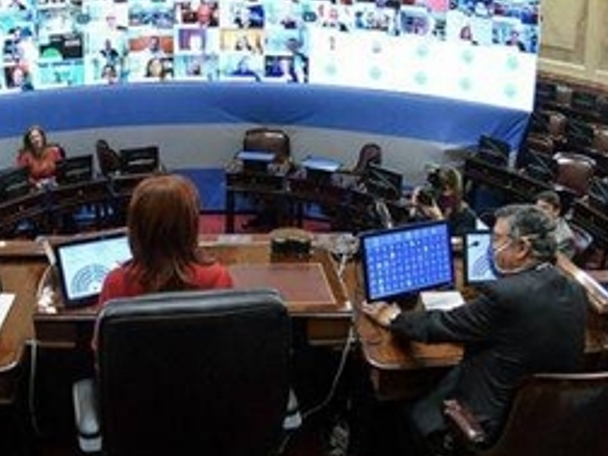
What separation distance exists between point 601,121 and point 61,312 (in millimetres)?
9207

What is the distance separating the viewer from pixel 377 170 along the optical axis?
9243 millimetres

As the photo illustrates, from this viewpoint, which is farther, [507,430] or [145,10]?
[145,10]

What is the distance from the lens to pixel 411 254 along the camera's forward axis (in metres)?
4.30

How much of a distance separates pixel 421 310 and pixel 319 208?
19.9 feet

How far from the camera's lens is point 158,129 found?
11099mm

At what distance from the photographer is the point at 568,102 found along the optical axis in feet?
40.8

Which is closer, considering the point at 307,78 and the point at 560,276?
the point at 560,276

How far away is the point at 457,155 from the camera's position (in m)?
10.7

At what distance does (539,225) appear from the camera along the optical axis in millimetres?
3346

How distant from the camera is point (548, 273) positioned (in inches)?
132

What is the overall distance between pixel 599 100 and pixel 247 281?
354 inches

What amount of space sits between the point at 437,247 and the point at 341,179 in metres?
5.04

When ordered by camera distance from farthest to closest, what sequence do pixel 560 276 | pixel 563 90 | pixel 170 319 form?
pixel 563 90
pixel 560 276
pixel 170 319

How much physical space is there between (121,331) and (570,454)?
1416 millimetres

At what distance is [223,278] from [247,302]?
2.25ft

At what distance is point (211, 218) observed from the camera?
34.4ft

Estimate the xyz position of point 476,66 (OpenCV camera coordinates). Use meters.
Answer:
(1.80, -1.71, 10.83)

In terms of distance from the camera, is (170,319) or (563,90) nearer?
(170,319)

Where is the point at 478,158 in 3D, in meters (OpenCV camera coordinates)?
(1.71, -0.69, 10.16)

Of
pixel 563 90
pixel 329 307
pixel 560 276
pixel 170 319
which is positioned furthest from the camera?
pixel 563 90

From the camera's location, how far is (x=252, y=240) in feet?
15.9

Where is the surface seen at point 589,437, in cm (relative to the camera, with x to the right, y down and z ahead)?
(84, 62, 312)
